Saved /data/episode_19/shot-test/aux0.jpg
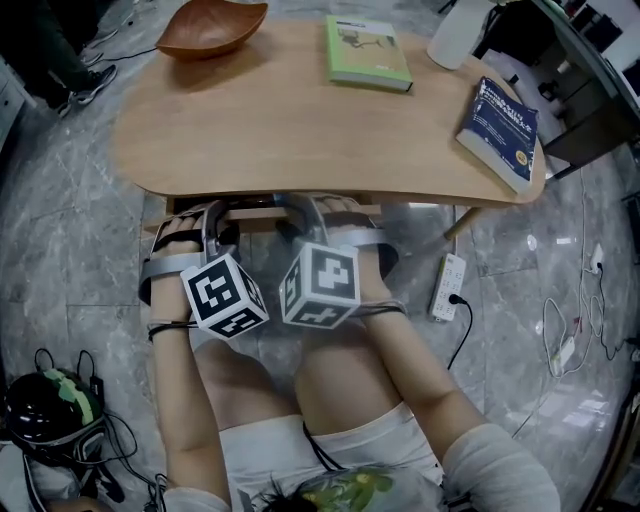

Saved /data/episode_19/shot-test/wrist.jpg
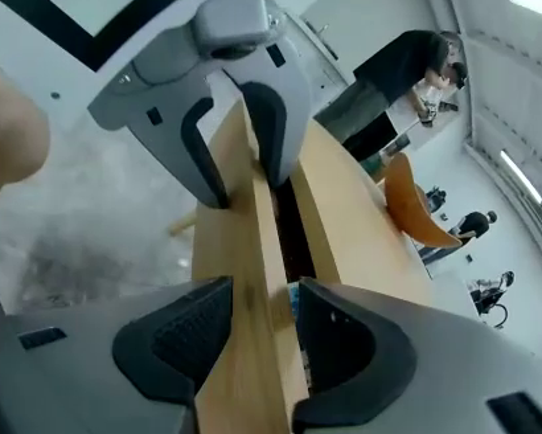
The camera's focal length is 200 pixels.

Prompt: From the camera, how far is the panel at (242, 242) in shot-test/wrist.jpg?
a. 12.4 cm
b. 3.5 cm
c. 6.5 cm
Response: a.

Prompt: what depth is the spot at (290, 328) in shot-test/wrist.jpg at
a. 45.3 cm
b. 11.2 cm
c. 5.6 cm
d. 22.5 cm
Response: b.

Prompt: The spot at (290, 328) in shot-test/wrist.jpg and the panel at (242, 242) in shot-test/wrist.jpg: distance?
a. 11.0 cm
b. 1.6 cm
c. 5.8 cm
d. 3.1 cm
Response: c.

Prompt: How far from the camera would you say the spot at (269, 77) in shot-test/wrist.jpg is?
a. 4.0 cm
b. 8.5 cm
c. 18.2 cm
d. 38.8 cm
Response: b.

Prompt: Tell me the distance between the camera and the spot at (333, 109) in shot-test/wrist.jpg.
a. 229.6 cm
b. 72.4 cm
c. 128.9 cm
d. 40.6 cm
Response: c.

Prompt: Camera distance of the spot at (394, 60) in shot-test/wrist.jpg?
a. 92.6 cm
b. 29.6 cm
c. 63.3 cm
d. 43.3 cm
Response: a.

